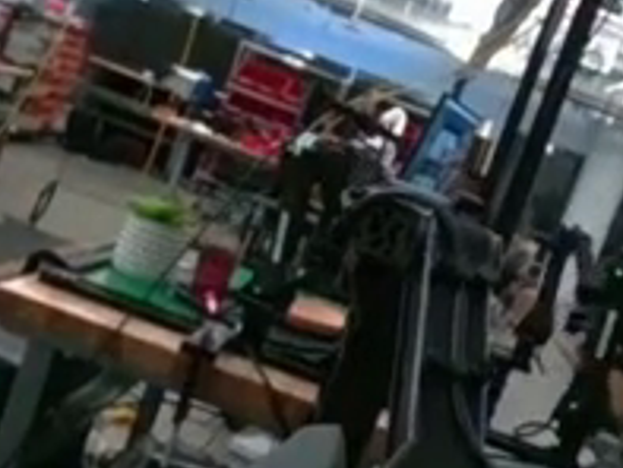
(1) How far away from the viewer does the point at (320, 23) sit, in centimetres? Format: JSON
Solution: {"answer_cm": 575.5}
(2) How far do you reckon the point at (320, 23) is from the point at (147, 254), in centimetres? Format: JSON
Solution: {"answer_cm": 379.1}
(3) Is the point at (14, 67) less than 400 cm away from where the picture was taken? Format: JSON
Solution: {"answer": false}
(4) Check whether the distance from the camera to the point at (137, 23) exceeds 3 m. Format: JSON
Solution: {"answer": true}
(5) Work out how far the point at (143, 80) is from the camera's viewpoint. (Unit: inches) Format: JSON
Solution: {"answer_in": 229.1}
